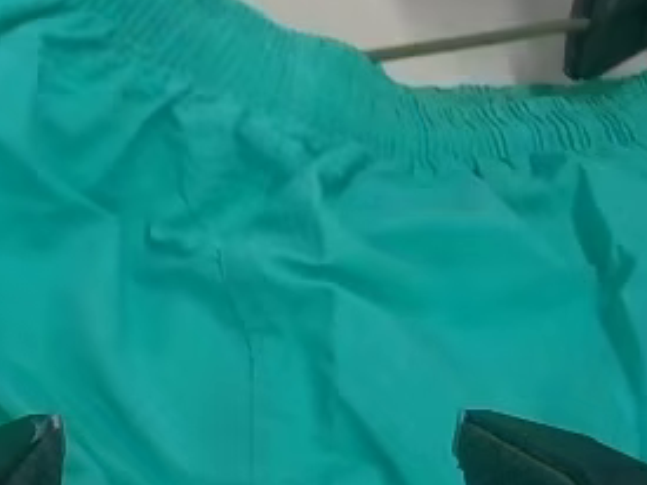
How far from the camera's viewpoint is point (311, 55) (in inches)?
11.87

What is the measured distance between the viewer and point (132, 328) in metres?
0.225

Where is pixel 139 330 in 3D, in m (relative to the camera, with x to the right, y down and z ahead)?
(-0.045, 0.022, 0.225)

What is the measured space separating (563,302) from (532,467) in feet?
0.553

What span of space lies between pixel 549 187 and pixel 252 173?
82mm

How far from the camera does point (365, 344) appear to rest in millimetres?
225

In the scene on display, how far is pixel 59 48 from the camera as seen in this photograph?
0.279 meters

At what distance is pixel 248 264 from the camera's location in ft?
0.786

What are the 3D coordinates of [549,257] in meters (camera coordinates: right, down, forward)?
(0.058, 0.005, 0.254)

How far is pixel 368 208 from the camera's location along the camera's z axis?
258mm

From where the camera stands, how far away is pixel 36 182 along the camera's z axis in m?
0.246

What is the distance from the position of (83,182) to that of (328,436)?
99 millimetres

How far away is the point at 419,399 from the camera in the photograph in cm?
21.8

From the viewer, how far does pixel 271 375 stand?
0.220 m

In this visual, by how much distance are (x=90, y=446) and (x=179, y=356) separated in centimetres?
3.3

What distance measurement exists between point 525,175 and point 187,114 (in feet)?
0.321

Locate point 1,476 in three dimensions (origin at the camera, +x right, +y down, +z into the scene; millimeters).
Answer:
(-27, 20, 75)

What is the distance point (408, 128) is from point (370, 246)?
5.2cm
